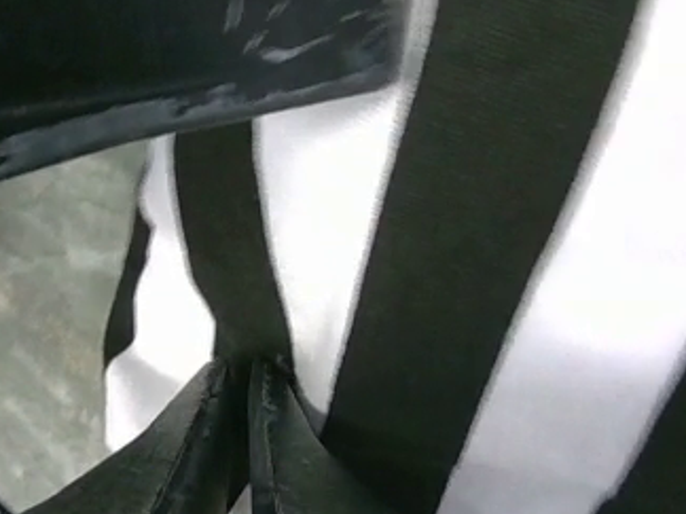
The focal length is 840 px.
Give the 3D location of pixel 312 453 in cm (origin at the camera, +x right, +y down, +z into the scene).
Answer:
(-0.4, 2.3, 9.8)

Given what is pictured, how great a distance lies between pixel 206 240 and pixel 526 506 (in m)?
0.07

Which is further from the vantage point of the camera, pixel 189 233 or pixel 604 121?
pixel 189 233

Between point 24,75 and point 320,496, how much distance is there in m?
0.05

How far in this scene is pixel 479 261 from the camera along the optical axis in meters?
0.12

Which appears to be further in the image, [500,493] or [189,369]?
[189,369]

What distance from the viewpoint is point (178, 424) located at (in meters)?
0.11

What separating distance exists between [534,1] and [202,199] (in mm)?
64

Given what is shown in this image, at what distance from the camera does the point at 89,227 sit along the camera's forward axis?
0.578ft

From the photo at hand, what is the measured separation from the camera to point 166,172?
0.482 feet

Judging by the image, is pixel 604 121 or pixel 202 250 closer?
pixel 604 121

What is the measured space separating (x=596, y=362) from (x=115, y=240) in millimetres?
100

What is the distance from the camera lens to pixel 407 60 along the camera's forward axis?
117mm

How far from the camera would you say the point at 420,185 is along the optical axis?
0.12 m

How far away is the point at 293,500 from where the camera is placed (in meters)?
0.08

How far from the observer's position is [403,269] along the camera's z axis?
13.0cm

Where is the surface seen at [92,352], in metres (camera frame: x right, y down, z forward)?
(-0.058, 0.022, 0.189)

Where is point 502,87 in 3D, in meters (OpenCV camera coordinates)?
(0.021, -0.023, 0.114)

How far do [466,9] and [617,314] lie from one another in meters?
0.05

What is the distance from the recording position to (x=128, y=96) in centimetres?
7.5

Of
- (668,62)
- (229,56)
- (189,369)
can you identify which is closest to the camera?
(229,56)

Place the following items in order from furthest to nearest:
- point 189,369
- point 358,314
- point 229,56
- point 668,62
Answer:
1. point 189,369
2. point 358,314
3. point 668,62
4. point 229,56

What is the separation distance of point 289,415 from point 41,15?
0.207 feet
